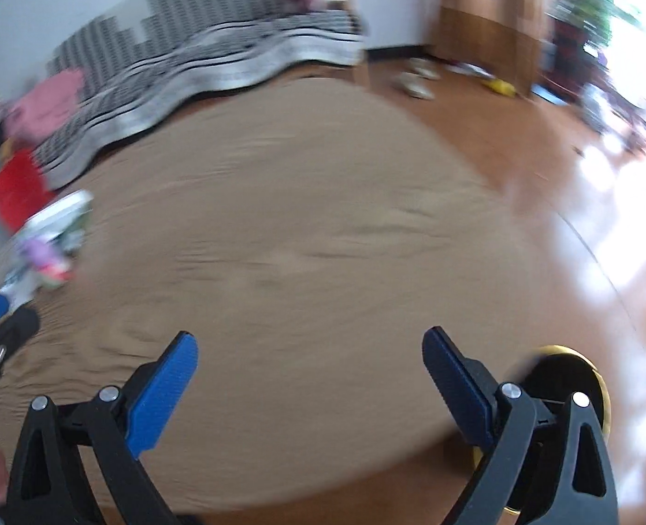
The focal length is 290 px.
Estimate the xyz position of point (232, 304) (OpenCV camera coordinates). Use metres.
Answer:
(-0.065, 0.031, 0.196)

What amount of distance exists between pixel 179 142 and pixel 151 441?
414 mm

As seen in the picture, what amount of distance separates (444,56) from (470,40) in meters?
0.262

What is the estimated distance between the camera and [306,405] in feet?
0.496

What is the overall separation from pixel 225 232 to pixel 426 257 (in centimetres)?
16.6

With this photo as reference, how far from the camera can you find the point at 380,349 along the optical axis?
164mm

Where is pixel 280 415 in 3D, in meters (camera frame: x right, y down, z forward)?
(-0.024, 0.090, 0.149)

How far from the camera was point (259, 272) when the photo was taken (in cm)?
20.8

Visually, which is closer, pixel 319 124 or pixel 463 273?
pixel 463 273

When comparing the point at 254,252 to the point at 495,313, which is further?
the point at 254,252

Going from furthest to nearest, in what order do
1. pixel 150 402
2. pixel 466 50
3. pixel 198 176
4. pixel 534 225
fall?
pixel 466 50 → pixel 534 225 → pixel 198 176 → pixel 150 402

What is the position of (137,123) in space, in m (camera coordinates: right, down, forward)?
(-0.661, -0.498, 0.769)

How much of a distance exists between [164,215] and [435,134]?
106.8 cm

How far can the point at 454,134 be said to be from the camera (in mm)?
987

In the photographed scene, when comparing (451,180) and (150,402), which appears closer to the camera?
(150,402)

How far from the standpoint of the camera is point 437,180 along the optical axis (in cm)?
23.6

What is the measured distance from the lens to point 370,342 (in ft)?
0.550

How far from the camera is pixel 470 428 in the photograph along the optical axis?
6.6 cm

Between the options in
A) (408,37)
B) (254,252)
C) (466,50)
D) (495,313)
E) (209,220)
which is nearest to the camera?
(495,313)

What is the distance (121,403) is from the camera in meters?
0.059

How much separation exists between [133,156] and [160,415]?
0.465m

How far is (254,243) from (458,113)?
128.3 centimetres

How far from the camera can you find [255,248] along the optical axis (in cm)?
22.1
